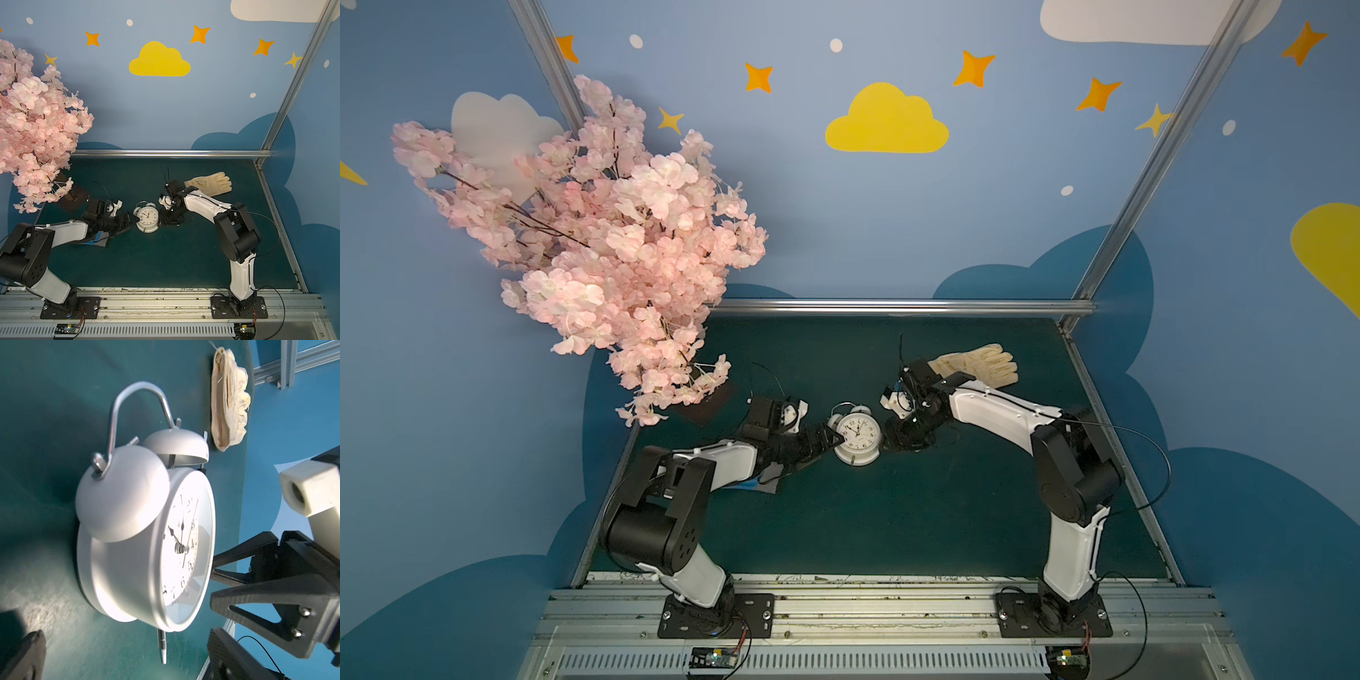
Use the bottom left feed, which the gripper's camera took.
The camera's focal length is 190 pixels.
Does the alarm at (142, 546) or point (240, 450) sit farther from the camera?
Point (240, 450)
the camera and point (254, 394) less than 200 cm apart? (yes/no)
Yes
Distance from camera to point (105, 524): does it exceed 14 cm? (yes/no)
No
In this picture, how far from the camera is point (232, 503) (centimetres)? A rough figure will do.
About 52 cm
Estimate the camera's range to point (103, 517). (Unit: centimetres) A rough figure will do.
About 8 cm
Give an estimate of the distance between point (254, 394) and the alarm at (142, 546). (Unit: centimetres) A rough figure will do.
About 71 cm
